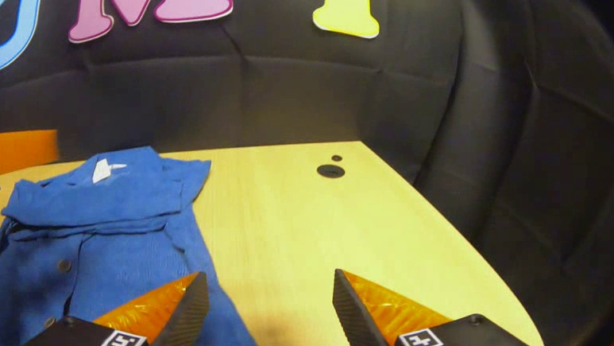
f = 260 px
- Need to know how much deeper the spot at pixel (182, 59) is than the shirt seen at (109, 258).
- Approx. 0.170 meters
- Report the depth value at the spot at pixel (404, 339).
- Approx. 0.066 meters
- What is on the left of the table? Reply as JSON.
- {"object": "blue shirt"}
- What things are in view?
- Blue shirt, table, black backdrop, colourful letters, orange gripper fingers
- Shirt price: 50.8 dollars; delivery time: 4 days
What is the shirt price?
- 50.8 dollars
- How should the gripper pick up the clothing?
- Pinch the fabric gently at an edge or fold and lift slowly so it doesn't snag.
